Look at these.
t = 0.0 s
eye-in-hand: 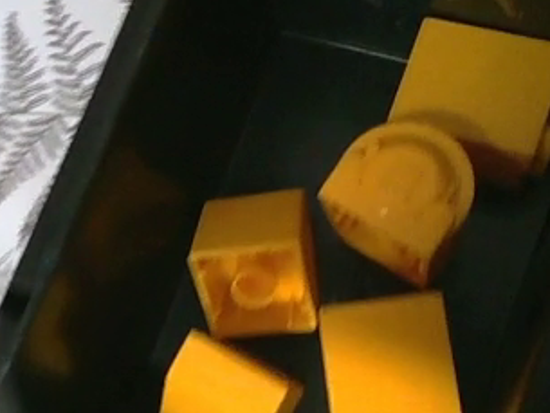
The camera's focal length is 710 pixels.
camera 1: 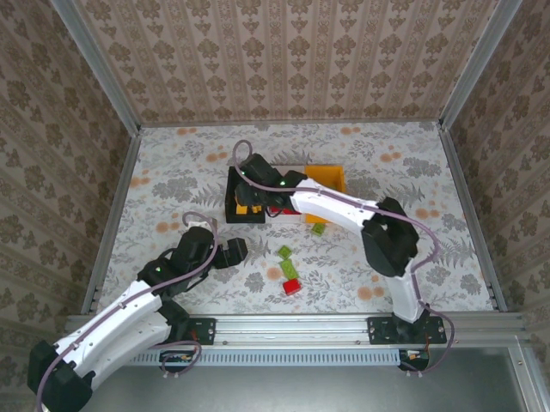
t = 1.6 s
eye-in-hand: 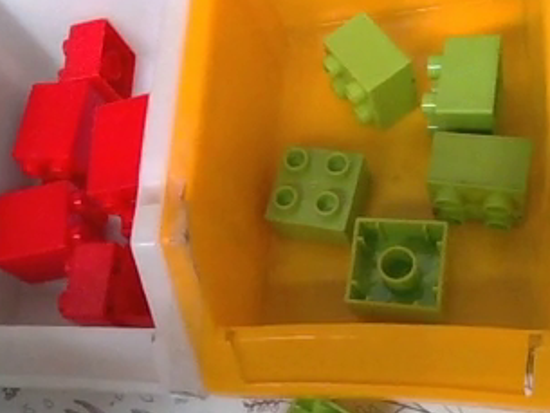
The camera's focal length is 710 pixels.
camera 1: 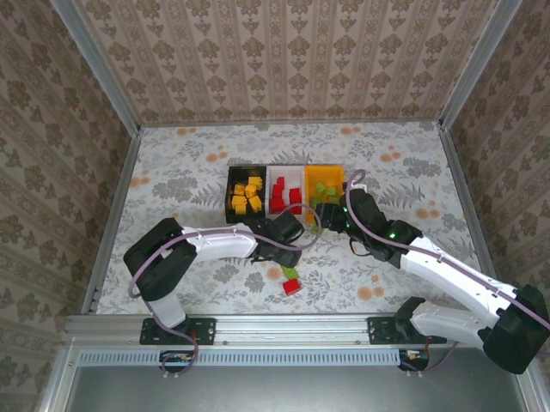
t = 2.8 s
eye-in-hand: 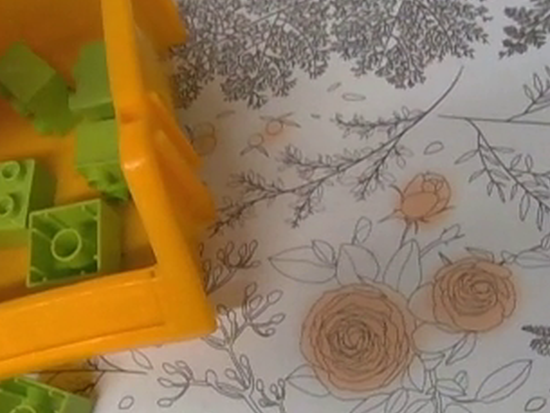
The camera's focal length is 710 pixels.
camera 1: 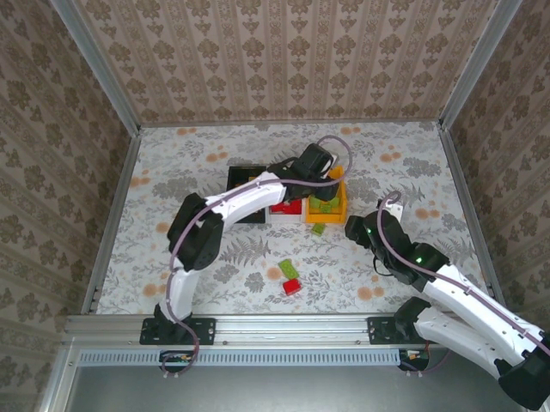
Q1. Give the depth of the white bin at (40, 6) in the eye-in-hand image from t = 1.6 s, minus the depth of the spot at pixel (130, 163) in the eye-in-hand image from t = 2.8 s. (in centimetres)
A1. 10.5

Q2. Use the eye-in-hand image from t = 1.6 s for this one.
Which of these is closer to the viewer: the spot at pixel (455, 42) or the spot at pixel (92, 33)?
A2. spot at pixel (455, 42)

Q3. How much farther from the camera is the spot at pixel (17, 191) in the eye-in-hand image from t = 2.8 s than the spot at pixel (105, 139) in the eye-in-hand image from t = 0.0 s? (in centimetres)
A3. 11.9

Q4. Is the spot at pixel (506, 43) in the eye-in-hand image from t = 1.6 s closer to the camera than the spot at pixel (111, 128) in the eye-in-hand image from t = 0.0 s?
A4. Nope.

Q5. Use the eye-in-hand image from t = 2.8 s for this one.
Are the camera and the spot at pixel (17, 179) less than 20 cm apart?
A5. Nope.

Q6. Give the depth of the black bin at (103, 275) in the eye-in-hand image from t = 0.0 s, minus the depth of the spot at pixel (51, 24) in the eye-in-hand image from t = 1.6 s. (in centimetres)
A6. -14.3

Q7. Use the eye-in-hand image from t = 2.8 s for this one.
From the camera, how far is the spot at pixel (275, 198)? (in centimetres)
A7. 27.7

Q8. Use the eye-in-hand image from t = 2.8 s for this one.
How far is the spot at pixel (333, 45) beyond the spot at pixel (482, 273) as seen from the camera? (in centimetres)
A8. 5.3

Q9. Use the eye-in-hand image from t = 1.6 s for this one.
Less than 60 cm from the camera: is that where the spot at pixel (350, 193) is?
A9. Yep.

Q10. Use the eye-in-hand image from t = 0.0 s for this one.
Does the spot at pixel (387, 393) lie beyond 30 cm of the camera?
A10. Nope.

